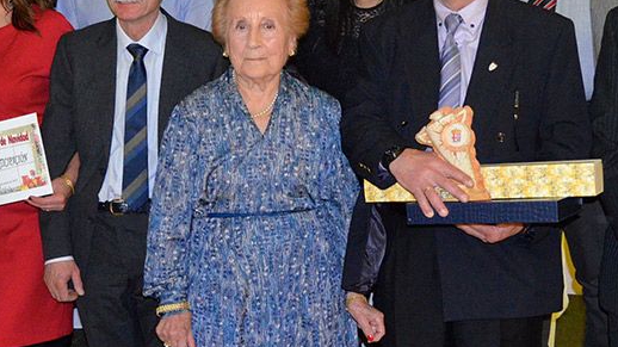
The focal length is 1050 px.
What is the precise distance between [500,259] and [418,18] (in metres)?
0.69

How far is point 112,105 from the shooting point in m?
3.17

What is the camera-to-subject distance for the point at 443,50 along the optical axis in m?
2.89

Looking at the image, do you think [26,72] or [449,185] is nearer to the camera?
[449,185]

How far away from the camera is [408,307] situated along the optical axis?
2929mm

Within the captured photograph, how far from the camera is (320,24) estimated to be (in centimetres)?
332

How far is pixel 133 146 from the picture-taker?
10.4 feet

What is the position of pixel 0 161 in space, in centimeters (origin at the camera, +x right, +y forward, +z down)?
(-94, 314, -4)

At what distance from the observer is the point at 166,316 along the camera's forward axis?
2.84 meters

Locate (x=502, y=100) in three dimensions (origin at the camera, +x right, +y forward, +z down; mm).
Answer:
(502, 2825, -190)

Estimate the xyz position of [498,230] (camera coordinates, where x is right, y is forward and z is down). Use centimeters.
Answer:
(49, 281, 15)

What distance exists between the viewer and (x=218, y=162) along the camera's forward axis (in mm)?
2799

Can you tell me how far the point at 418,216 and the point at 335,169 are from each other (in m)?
0.30

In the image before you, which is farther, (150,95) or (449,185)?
(150,95)

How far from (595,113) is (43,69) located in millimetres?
1674

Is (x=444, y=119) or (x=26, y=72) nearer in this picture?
(x=444, y=119)

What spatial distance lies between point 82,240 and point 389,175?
41.4 inches

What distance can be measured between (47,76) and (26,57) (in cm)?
9

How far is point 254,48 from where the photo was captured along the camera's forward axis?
2747 millimetres

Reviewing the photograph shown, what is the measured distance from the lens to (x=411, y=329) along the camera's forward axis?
2939 millimetres

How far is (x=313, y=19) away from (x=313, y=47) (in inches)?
3.8
